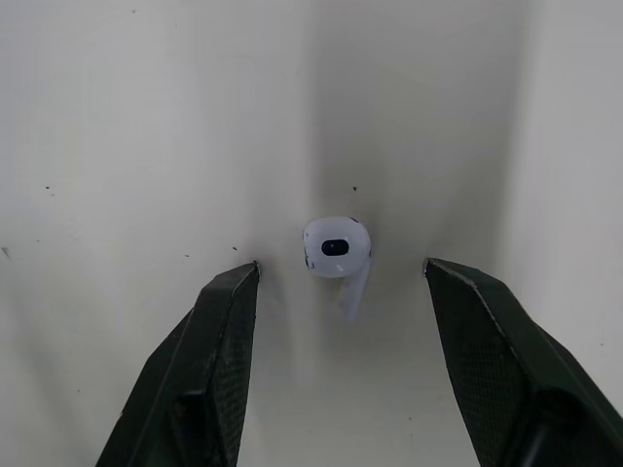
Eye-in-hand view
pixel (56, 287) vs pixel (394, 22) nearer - Pixel (394, 22)
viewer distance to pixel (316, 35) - 8 centimetres
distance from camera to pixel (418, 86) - 9 centimetres
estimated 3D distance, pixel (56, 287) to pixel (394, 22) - 11 centimetres
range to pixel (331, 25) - 8 centimetres
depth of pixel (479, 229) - 10 centimetres
